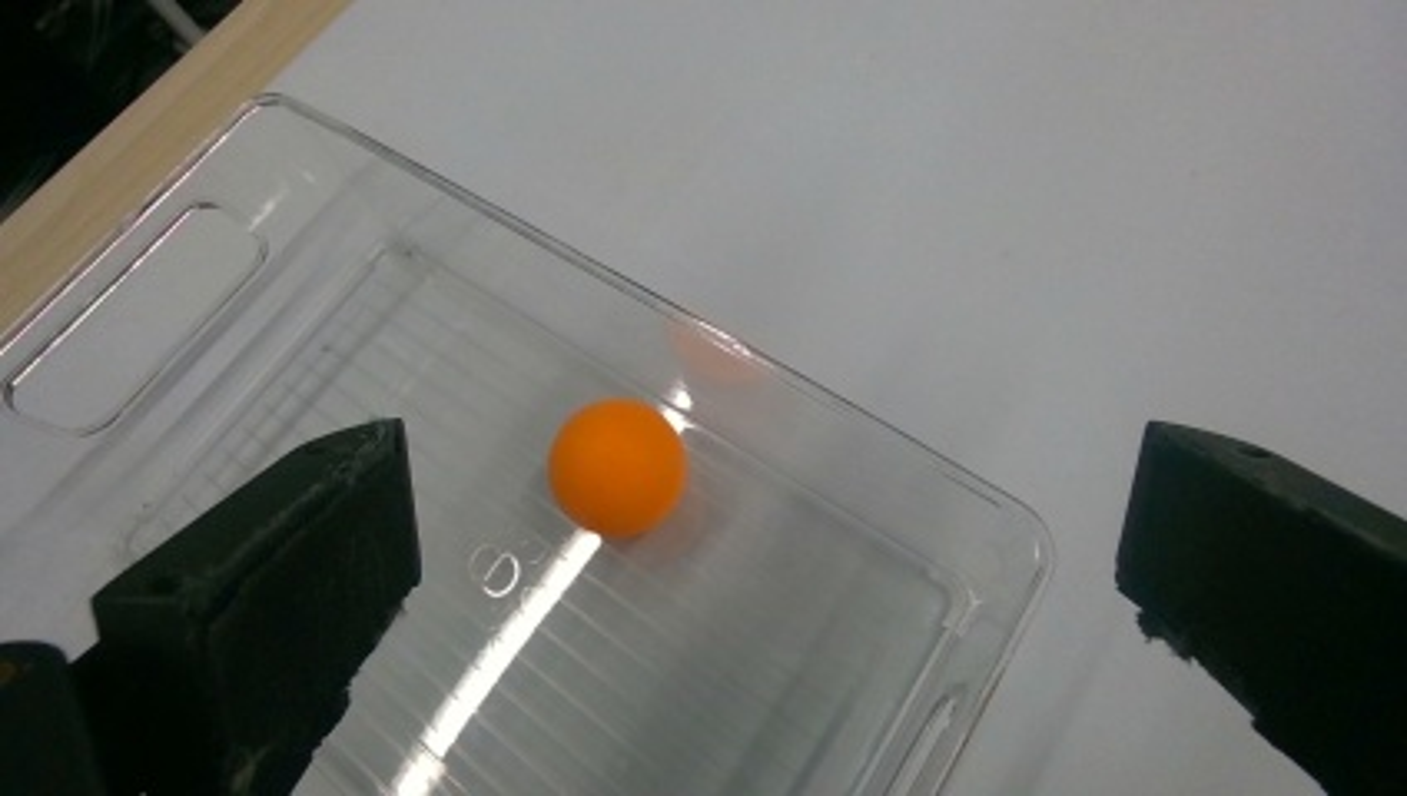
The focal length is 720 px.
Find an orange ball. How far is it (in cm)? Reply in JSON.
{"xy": [618, 462], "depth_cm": 20.2}
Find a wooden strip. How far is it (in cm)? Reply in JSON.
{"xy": [114, 174], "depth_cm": 35.4}
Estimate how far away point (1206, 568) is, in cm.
7.7
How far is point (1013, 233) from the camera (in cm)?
25.5
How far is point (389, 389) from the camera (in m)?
0.27
